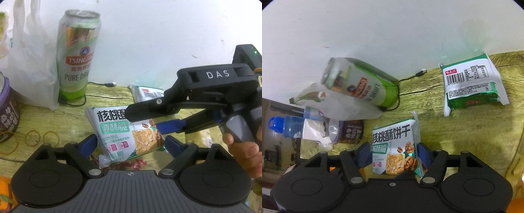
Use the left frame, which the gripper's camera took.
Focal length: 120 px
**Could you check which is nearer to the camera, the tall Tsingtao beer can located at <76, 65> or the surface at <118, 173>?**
surface at <118, 173>

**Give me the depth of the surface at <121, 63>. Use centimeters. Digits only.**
25.6

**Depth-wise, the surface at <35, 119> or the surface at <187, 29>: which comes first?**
surface at <35, 119>

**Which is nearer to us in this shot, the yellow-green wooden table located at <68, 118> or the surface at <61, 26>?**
surface at <61, 26>

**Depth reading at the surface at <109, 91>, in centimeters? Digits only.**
28.5

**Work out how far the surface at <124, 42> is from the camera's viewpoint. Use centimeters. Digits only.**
21.7

